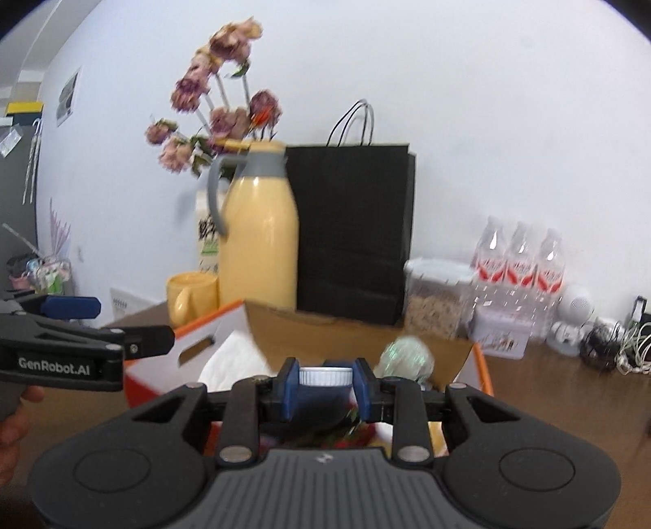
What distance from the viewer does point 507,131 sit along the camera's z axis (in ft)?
1.48

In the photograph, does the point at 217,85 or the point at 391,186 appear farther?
the point at 217,85

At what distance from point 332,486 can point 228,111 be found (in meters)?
0.57

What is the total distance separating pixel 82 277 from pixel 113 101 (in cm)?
93.2

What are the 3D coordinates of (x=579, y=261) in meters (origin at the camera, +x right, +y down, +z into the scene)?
(0.515, -0.066, 0.452)

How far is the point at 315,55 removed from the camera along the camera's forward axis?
0.55m

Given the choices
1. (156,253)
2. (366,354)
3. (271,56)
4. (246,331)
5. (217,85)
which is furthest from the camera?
(156,253)

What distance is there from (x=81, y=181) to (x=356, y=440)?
1.69m

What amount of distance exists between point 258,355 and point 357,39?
0.69 metres

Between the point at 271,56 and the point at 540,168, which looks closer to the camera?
the point at 540,168

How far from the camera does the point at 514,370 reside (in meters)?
0.40

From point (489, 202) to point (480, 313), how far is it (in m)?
0.22

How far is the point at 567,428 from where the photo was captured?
25.6 cm

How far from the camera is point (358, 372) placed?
0.390 feet

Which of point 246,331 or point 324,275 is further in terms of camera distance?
point 324,275

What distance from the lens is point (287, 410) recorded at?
9.2 centimetres

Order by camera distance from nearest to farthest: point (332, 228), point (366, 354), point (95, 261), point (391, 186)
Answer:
point (366, 354) < point (391, 186) < point (332, 228) < point (95, 261)

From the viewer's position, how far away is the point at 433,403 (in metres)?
0.09

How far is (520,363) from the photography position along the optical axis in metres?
0.42

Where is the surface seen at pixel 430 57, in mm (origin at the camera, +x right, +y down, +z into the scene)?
(219, -495, 463)

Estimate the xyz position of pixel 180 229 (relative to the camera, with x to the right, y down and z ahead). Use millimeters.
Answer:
(-452, -200, 846)

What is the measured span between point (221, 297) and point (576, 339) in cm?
68.6

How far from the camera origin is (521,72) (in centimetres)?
39.3
